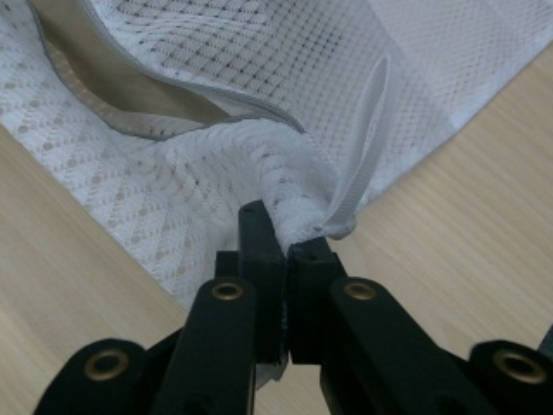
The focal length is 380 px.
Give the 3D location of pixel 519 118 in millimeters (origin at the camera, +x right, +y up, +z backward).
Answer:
(188, 69, -311)

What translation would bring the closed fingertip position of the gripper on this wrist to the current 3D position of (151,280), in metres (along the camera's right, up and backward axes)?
(-0.075, -0.039, -0.112)

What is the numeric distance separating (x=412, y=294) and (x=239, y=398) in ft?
0.760

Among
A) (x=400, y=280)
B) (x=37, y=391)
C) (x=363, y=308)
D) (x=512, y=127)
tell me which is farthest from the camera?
(x=512, y=127)

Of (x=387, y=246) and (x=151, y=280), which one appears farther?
(x=387, y=246)

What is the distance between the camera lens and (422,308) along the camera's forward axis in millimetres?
255

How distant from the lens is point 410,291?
25.7 cm

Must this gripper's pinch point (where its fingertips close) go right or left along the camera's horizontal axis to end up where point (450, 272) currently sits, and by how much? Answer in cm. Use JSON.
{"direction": "right", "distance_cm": 11.9}

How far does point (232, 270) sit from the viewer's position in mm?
90

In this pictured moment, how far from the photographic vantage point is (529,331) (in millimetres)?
265

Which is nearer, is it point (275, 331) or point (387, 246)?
point (275, 331)

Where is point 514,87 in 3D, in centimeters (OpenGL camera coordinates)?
(18.8, 9.6, -31.8)

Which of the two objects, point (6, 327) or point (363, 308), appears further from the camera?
point (6, 327)

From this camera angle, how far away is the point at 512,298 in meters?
0.269

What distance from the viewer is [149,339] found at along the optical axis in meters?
0.216

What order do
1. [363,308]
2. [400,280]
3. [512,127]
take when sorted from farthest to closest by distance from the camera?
1. [512,127]
2. [400,280]
3. [363,308]

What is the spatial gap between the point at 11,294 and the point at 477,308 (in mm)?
295

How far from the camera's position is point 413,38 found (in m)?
0.302

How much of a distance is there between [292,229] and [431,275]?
0.201 m

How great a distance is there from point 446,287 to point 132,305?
0.204 metres

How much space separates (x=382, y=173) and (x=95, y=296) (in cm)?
20.5

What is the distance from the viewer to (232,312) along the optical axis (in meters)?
0.065

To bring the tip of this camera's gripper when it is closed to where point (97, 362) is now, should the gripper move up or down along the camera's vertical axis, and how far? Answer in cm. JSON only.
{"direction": "down", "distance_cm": 1.7}

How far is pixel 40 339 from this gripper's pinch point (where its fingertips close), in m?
0.177

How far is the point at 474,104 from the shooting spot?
0.302m

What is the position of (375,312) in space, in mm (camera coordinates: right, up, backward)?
(17, -18, -66)

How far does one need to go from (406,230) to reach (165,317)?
0.559ft
